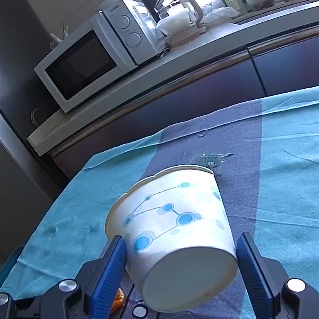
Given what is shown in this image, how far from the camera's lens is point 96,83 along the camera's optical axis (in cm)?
83.2

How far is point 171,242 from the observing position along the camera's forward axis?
0.100 metres

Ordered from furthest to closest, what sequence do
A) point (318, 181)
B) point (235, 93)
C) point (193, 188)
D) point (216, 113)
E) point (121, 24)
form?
point (121, 24)
point (235, 93)
point (216, 113)
point (318, 181)
point (193, 188)

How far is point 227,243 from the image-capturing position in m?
0.103

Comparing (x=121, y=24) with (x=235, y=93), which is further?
(x=121, y=24)

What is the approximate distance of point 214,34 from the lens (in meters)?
0.648

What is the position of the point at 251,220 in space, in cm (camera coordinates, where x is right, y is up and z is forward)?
(7.4, -4.8, 17.9)

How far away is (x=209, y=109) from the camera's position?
2.024 ft

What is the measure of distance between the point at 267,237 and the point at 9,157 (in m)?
0.817

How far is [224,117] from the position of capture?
12.94 inches

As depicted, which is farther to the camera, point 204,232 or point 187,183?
point 187,183

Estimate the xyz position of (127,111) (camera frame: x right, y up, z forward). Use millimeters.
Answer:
(-91, 135, 659)

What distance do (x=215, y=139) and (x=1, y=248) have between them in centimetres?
143.6

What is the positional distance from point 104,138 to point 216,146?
1.622ft

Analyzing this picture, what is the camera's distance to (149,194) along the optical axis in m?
0.137

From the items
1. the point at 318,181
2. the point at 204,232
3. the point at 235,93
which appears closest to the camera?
the point at 204,232

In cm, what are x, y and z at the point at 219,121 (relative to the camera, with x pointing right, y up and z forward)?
(8.3, 5.5, 33.1)

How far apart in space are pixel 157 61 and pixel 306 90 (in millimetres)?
528

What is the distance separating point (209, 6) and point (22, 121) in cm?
93.3

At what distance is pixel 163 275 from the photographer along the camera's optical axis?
0.098m

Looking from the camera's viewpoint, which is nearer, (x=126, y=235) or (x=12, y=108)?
(x=126, y=235)

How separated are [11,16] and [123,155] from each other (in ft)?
3.416

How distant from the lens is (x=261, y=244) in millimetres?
156
